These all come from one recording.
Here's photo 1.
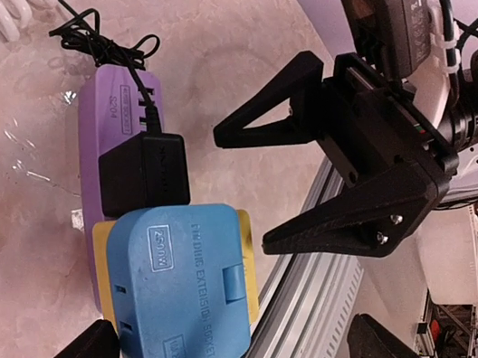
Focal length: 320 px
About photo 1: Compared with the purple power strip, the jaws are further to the right in the image.
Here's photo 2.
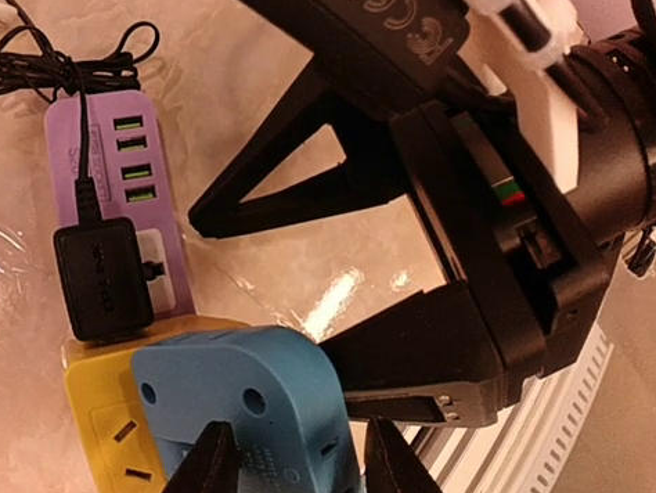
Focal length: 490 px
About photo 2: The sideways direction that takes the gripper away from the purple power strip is right.
